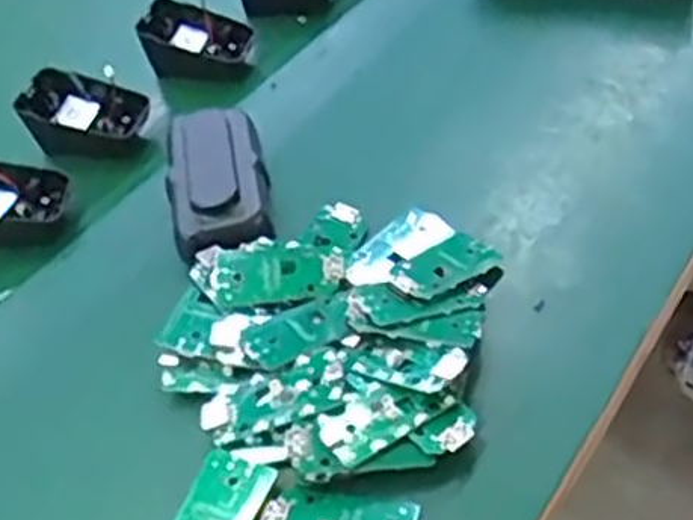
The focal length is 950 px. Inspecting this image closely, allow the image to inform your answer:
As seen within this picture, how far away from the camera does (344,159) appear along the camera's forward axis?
1.785 feet

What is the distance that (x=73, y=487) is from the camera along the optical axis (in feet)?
1.45

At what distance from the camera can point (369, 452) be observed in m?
0.42

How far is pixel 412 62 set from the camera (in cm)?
61.1

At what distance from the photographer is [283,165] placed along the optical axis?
55.0 cm

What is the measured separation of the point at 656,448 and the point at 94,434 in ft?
3.09

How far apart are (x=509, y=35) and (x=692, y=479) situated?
765mm

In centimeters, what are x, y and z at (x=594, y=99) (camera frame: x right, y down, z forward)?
(15.6, -10.1, 57.7)

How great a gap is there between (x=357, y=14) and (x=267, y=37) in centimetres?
6.7

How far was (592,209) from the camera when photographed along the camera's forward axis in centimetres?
51.4

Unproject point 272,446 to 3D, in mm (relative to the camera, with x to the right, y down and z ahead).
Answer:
(-31, 81, 434)

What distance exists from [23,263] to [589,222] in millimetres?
315

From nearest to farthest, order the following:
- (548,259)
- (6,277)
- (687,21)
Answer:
(548,259), (6,277), (687,21)

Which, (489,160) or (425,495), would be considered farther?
(489,160)

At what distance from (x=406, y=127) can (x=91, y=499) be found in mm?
263

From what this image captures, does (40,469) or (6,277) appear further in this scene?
(6,277)

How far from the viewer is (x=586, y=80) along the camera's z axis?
0.59m

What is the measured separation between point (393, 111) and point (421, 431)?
225 mm

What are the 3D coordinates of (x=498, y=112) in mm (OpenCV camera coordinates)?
(94, -91, 575)

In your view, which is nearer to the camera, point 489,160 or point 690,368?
point 489,160

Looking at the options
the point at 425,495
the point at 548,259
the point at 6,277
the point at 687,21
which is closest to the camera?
the point at 425,495

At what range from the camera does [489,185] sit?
53.3cm

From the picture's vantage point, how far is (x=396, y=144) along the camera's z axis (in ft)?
1.81
